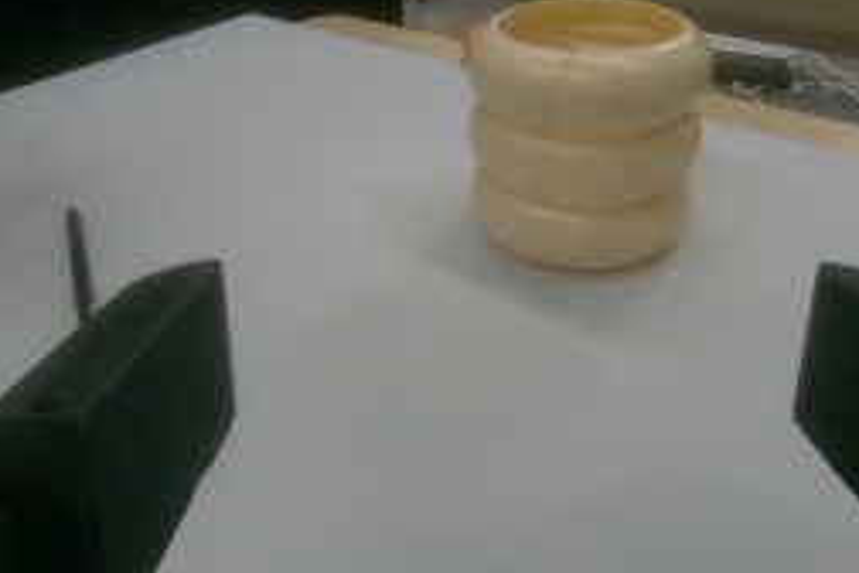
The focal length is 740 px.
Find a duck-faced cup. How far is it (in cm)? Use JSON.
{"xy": [588, 131], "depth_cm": 29.2}
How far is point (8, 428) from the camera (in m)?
0.062
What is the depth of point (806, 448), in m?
0.246
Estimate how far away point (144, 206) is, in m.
0.401
